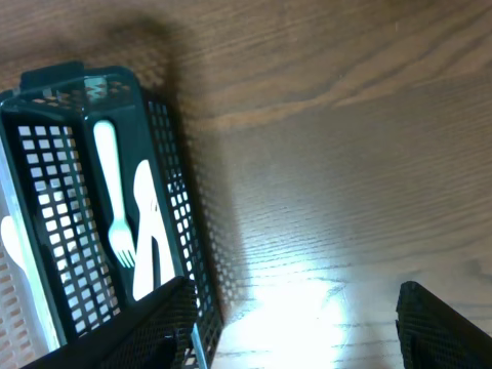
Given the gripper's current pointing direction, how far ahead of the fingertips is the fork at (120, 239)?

21.9 cm

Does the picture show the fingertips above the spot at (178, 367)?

Yes

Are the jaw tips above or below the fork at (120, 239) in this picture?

Below

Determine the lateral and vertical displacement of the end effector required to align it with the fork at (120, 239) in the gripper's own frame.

Left: 18.4 cm / down: 12.7 cm

